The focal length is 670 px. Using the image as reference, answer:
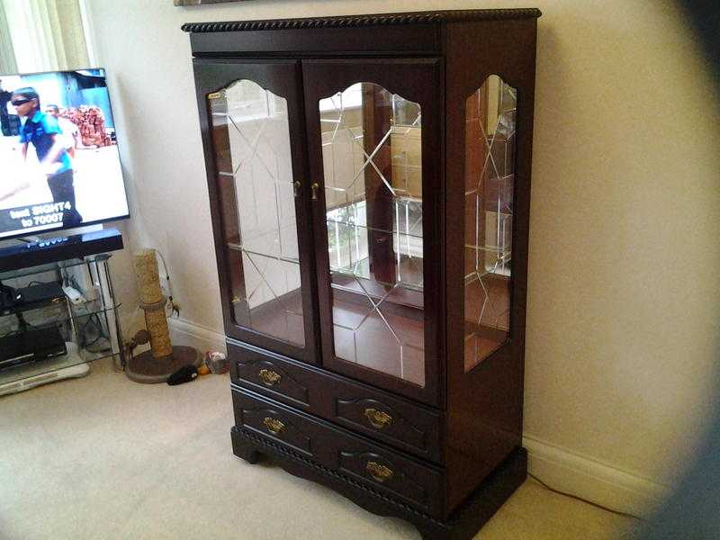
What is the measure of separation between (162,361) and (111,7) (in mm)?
1456

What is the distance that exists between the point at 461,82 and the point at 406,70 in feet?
0.39

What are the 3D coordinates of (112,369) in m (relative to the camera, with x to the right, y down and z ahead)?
(-1.06, 0.43, 2.89)

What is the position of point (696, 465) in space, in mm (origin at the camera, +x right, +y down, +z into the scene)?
(112, 65, 225)

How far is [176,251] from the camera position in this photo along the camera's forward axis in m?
2.95

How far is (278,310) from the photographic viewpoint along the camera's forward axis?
2.00 metres

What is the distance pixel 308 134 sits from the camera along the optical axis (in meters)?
1.67

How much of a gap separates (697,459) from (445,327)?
4.49 feet

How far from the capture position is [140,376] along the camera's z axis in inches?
108

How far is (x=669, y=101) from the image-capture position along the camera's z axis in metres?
1.51

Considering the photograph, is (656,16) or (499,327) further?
(499,327)

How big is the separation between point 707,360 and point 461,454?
1610mm

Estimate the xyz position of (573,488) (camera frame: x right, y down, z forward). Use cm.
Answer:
(63, 64, 197)

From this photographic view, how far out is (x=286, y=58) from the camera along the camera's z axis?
1.64m

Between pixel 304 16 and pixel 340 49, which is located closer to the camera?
pixel 340 49

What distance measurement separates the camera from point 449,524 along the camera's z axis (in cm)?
176

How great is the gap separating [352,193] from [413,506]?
0.86 meters

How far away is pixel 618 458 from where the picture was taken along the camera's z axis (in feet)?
6.16

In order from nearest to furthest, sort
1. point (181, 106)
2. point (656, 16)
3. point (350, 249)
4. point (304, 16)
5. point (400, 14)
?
point (656, 16), point (400, 14), point (350, 249), point (304, 16), point (181, 106)

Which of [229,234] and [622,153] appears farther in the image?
[229,234]

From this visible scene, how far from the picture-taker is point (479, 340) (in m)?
1.75

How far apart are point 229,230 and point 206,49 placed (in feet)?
1.71

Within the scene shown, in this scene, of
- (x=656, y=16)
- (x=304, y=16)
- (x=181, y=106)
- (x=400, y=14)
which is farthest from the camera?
(x=181, y=106)
